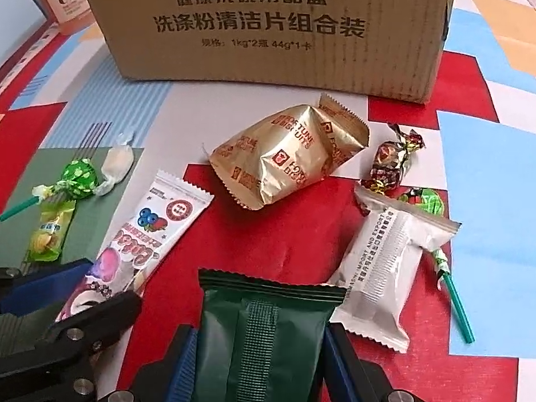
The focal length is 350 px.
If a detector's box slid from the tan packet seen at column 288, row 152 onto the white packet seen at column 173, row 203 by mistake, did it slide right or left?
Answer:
left
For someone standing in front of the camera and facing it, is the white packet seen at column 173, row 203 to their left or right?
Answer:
right
